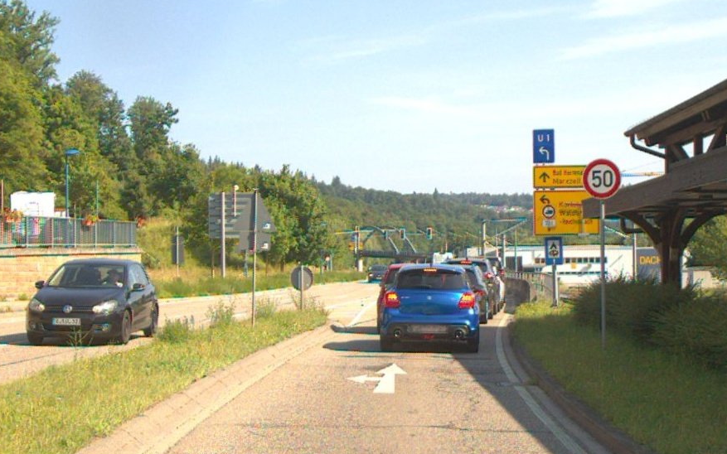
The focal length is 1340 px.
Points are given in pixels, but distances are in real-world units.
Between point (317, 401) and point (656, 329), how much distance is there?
9030 millimetres

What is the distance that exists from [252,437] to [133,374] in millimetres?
3384

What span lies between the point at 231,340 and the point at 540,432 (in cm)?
939

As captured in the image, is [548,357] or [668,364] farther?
[548,357]

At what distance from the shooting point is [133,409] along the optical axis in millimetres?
11325

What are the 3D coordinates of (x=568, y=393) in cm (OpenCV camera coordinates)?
(219, 170, 1434)

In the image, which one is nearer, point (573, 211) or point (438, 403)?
point (438, 403)

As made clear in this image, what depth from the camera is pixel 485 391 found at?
15550 mm

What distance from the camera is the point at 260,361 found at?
18638mm

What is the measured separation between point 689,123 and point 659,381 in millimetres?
16296

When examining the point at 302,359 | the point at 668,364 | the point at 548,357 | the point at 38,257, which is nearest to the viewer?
the point at 668,364

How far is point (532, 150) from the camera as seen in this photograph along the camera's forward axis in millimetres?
36451

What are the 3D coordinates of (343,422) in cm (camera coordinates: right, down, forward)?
(-18, 172, 1225)

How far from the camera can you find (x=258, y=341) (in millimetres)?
20865

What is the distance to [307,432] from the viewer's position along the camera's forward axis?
11414 millimetres

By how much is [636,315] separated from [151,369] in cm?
952

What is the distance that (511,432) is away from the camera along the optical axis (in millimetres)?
11660

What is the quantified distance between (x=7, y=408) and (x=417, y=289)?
12.8 metres

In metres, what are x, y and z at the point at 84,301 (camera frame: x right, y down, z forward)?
(-4.87, 1.24, 23.28)

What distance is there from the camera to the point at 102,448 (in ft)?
31.1

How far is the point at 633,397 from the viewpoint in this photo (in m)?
12.6

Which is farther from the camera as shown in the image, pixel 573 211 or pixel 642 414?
pixel 573 211

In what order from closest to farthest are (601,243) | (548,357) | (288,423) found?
(288,423) → (548,357) → (601,243)
